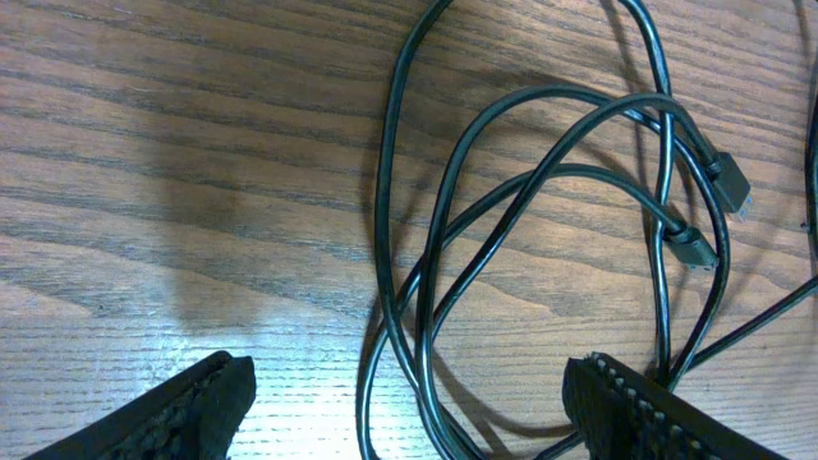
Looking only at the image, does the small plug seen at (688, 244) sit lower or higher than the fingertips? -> higher
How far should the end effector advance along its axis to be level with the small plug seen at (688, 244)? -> around 84 millimeters
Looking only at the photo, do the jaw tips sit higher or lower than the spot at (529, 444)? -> higher
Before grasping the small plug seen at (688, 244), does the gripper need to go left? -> no
